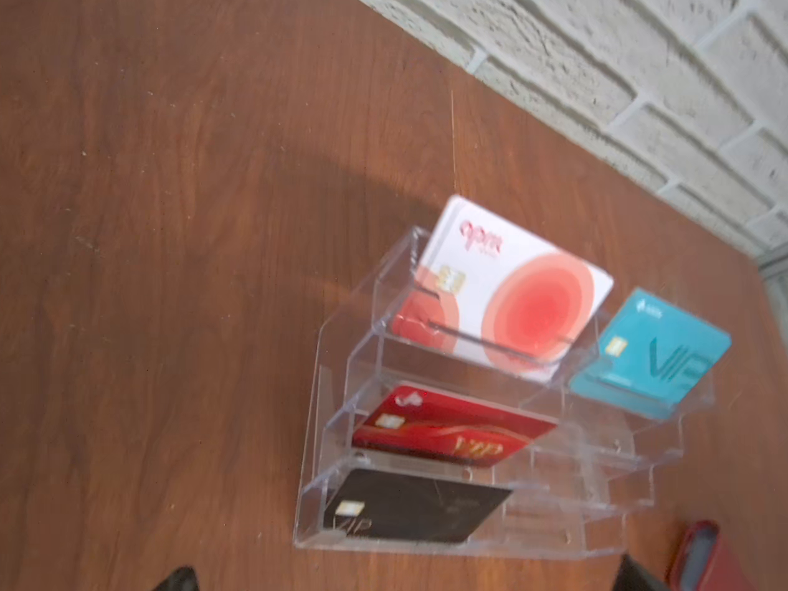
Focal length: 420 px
Input: Is the black VIP card @ (384, 504) past the 4 cm mark from the gripper's fingertips when measured in a straight line? (Y/N)
Output: Y
Input: To come in line with the stationary gripper, must the red VIP card @ (433, 424) move to the left? (Y/N)
Output: Y
